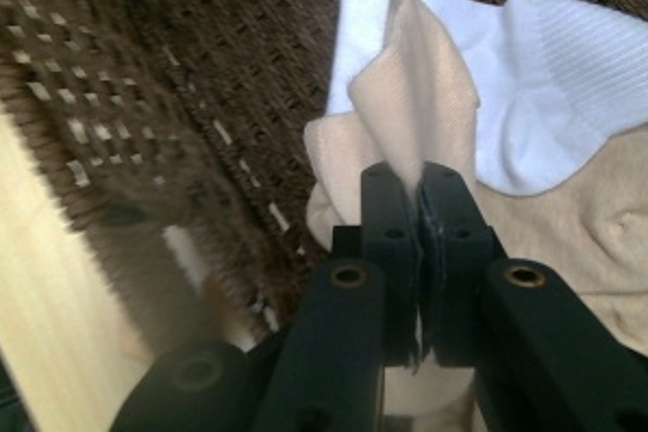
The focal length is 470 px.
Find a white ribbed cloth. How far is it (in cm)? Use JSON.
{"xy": [583, 72], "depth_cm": 19.4}
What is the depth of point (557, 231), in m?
0.189
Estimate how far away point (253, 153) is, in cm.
24.0
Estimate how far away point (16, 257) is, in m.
0.264
